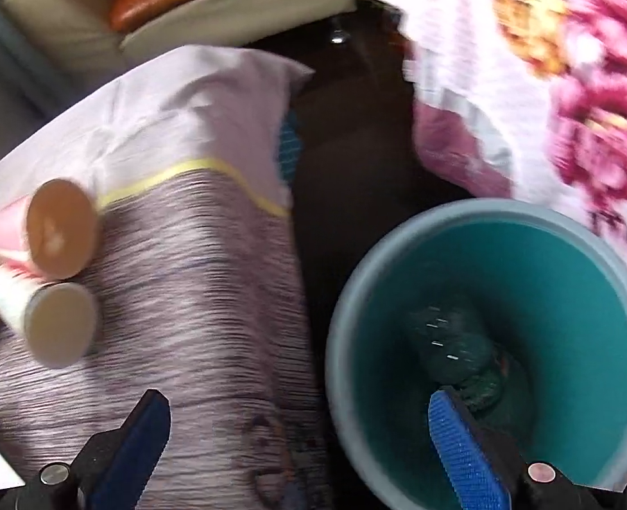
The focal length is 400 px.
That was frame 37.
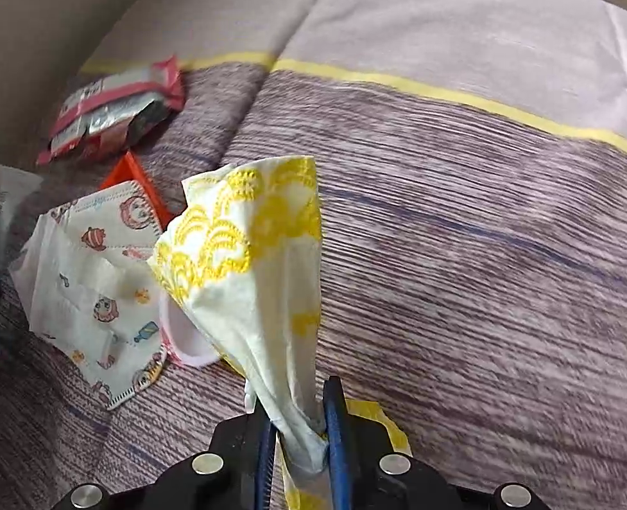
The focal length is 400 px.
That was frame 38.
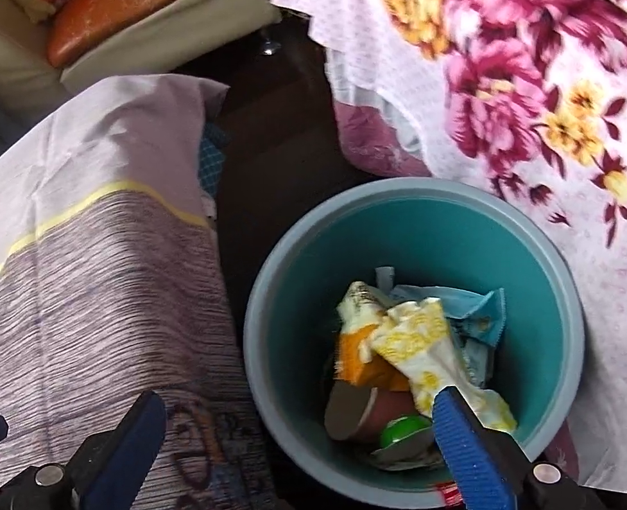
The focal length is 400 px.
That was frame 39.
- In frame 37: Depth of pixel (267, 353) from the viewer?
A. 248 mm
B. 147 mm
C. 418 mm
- A.
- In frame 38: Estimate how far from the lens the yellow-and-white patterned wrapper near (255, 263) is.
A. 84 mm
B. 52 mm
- A.
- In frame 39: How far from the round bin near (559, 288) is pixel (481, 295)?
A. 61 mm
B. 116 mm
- B.
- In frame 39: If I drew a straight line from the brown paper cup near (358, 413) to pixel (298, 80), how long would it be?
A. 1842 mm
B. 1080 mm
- B.
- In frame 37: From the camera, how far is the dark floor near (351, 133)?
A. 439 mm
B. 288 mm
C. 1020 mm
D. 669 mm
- C.
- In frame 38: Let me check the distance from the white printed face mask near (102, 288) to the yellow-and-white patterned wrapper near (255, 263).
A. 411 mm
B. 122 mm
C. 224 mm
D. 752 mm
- B.
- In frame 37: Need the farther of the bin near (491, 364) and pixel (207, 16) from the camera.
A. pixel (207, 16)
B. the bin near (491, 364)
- A.
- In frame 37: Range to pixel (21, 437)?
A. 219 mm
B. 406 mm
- A.
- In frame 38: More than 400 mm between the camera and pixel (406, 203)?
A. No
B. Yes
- A.
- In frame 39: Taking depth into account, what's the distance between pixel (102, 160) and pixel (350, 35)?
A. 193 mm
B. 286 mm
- B.
